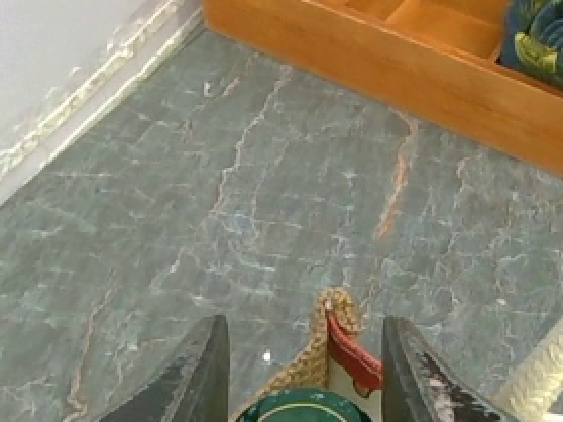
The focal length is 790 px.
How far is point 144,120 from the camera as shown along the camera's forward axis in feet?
1.397

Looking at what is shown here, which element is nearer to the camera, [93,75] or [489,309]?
[489,309]

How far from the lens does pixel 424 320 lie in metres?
0.343

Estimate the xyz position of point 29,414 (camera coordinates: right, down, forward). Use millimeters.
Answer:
(-103, 84, 324)

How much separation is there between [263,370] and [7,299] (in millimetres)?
272

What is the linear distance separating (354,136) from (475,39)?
101 millimetres

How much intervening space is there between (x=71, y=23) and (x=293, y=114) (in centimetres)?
12.1

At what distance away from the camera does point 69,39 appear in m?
0.404

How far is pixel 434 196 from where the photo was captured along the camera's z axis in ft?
1.261

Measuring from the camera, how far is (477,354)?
1.086ft

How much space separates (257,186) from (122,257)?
0.244 feet

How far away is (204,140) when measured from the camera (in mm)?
415

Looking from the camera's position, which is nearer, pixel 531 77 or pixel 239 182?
pixel 531 77

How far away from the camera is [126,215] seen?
1.268ft

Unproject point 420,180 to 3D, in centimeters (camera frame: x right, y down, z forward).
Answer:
(7.0, -1.5, 39.1)

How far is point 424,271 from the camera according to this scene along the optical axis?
0.359 metres

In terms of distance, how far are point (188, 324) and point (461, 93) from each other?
17.4 centimetres

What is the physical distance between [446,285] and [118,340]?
0.148 meters

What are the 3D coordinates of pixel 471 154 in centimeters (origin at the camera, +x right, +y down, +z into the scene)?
(9.7, -2.9, 40.0)

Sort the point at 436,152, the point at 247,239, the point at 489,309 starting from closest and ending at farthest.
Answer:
the point at 489,309
the point at 247,239
the point at 436,152

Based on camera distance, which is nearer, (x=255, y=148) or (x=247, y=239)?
(x=247, y=239)

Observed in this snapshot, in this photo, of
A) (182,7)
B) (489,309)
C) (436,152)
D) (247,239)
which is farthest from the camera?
(182,7)

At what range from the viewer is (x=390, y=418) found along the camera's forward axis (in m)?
0.095
